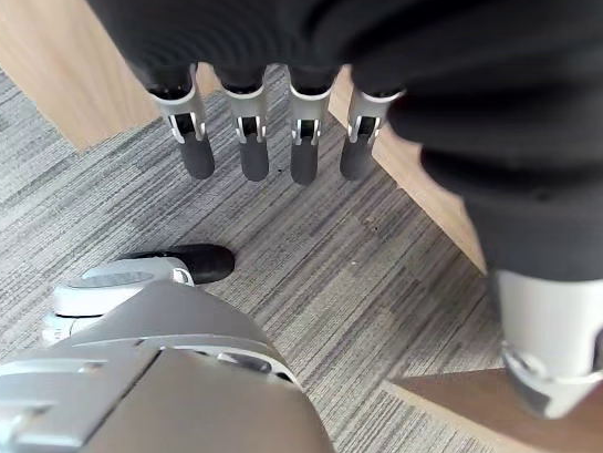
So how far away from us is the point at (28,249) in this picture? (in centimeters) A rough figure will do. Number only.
53
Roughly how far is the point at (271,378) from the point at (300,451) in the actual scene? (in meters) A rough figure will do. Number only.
0.03
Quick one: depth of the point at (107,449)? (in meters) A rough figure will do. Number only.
0.08
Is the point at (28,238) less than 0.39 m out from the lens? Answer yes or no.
No.
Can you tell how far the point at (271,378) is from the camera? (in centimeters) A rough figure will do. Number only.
14
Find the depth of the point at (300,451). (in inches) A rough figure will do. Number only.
4
